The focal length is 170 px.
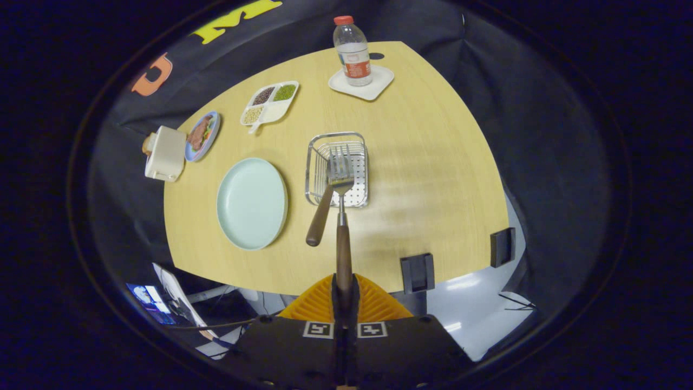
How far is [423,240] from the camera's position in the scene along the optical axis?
0.872ft

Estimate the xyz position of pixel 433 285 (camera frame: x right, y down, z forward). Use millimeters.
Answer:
(136, 164, 231)

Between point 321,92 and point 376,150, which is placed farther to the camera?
point 321,92

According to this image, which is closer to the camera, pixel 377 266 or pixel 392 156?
pixel 377 266

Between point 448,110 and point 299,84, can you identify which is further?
point 299,84

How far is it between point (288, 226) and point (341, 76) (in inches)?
16.77

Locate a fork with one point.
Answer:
(342,216)

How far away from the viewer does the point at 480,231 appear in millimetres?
250

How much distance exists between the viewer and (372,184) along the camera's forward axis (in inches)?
11.58

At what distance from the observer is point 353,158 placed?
0.969ft

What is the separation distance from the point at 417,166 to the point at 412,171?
0.015 m

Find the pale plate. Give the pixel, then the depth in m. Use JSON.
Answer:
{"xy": [252, 203], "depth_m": 0.324}

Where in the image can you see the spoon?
[320, 216]

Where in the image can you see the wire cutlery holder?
(319,146)

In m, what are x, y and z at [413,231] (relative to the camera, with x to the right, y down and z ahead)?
(0.102, 0.062, 0.271)

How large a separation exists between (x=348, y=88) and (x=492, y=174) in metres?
0.381

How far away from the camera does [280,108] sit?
13.34 inches

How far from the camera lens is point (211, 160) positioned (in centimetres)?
37.8

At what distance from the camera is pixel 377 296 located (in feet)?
0.316

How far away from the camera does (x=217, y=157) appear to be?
374 millimetres

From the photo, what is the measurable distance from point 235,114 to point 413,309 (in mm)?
903
